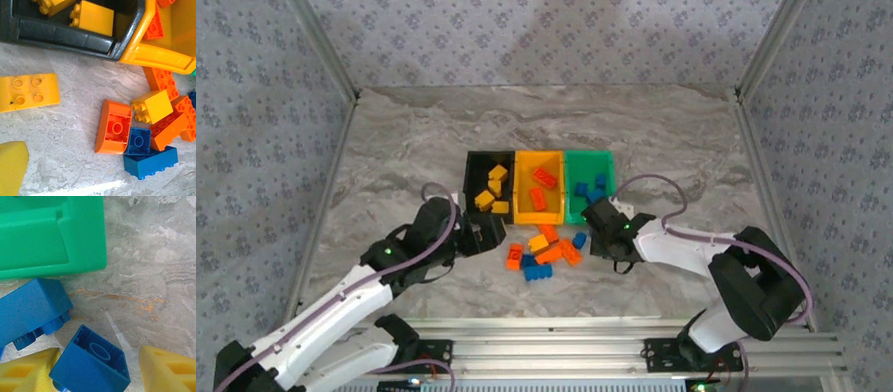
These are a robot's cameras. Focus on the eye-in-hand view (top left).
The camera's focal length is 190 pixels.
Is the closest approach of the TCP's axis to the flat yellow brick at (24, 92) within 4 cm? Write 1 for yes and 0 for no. 0
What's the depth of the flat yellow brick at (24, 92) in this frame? About 17.4 cm
